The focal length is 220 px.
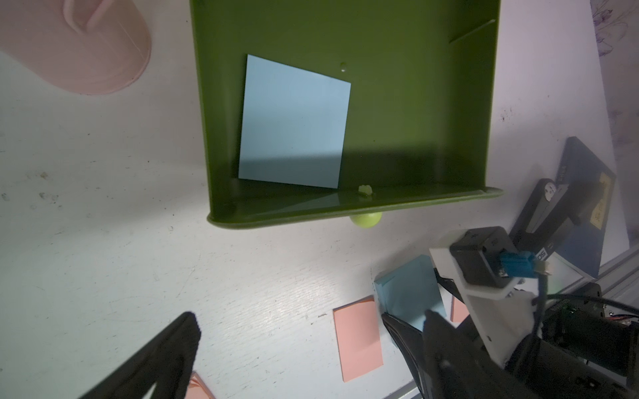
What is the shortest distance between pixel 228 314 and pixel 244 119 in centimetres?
17.3

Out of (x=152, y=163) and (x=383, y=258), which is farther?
(x=383, y=258)

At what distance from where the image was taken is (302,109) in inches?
6.22

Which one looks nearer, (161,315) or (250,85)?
(250,85)

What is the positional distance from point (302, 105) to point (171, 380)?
0.489 ft

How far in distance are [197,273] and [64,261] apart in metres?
0.099

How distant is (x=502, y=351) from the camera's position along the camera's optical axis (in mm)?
179

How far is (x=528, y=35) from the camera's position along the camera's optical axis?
354mm

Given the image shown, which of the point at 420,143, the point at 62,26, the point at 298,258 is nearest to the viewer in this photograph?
the point at 62,26

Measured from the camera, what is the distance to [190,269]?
8.12 inches

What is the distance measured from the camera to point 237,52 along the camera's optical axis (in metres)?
0.141

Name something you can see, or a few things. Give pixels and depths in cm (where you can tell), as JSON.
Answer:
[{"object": "dark blue book", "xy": [584, 213]}, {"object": "pink pen cup", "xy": [76, 44], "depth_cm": 13.1}]

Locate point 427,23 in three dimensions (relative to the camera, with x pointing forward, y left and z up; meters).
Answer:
(0.173, -0.087, 0.127)

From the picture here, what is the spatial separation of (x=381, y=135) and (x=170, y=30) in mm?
209

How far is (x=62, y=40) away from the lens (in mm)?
127

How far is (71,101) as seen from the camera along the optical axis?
182 mm

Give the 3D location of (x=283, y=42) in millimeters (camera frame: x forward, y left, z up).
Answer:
(150, 22, 97)

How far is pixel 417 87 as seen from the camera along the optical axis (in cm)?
18.1
